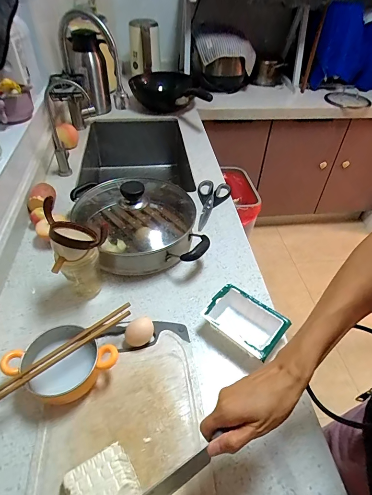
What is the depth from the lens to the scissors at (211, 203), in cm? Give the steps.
Opposite edges: (201, 181), (201, 230)
Real size across the line of sight ~ 13.2 cm
Size in pixels = 230 - 181 = 49 px
Focal length ~ 310 px
Distance from the camera = focal length * real size / size in pixels = 310 * 13.2 / 49 = 83.5 cm
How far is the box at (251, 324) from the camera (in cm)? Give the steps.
Opposite edges: (210, 301), (278, 344)
Real size across the line of sight ~ 14.4 cm
Size in pixels = sqrt((278 - 210)**2 + (344 - 301)**2) = 80 px
Distance from the camera = focal length * real size / size in pixels = 310 * 14.4 / 80 = 55.8 cm
